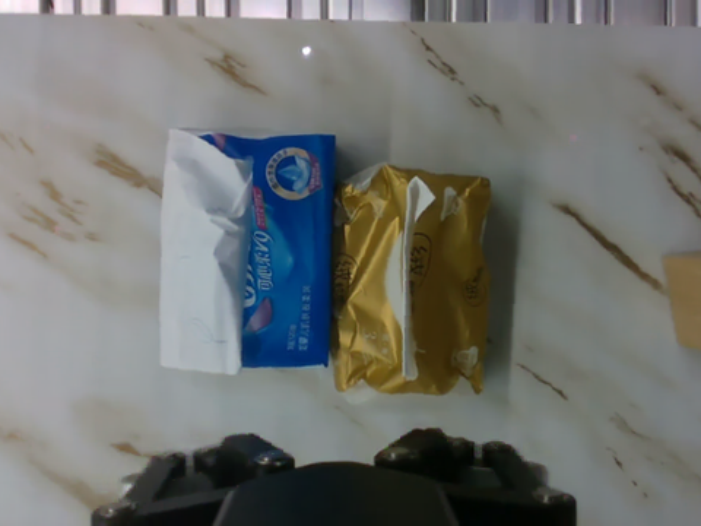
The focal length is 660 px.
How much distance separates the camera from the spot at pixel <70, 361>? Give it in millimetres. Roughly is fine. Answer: 420 millimetres
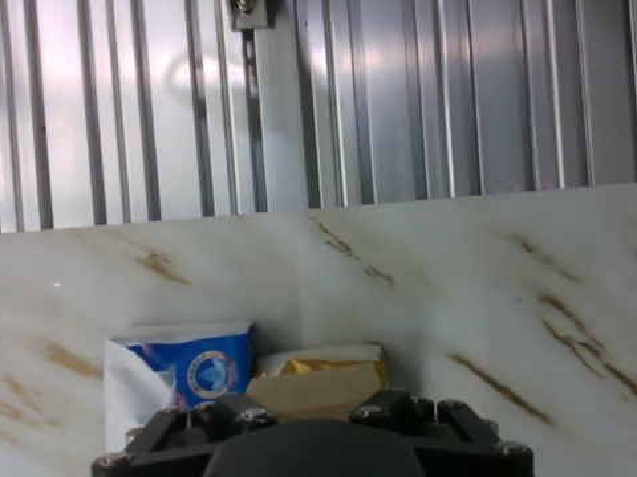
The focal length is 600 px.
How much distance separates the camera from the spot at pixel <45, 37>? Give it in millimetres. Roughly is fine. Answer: 443 millimetres
